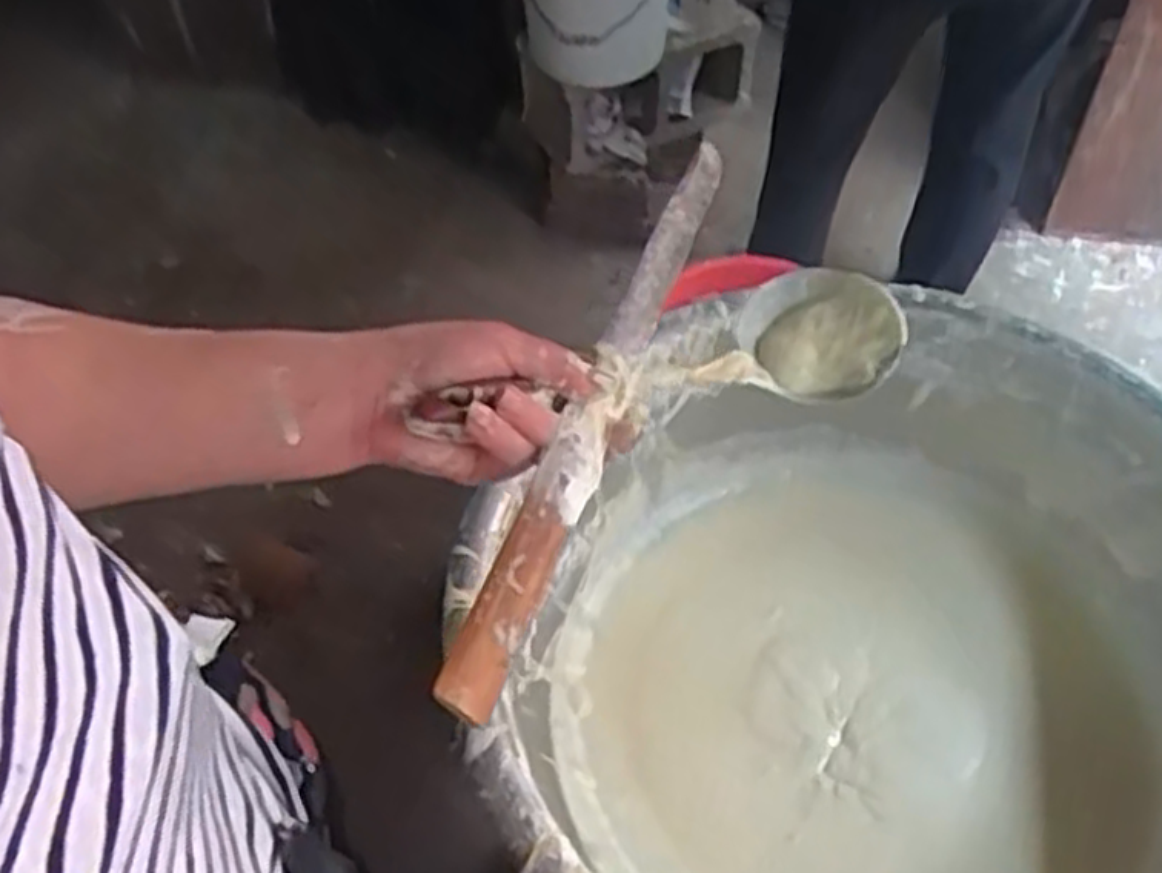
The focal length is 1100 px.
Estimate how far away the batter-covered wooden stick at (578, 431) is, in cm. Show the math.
Edges: (717, 149), (453, 713)
True size ≈ 30.3 cm
Size in the image = √((717 - 453)² + (713 - 149)²) = 623 px
Distance = focal length · true size / size in the image = 1100 · 30.3 / 623 = 53.5 cm
